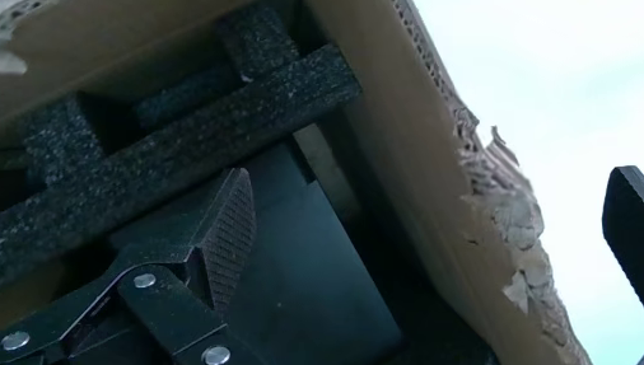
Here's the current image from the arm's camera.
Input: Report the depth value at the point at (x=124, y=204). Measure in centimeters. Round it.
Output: Its depth is about 33 centimeters.
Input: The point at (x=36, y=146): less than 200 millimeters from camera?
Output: no
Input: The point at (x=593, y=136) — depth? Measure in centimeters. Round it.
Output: It's 43 centimeters away.
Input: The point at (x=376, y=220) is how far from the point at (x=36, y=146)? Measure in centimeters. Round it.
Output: roughly 27 centimeters
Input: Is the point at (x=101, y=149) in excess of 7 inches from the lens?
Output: yes
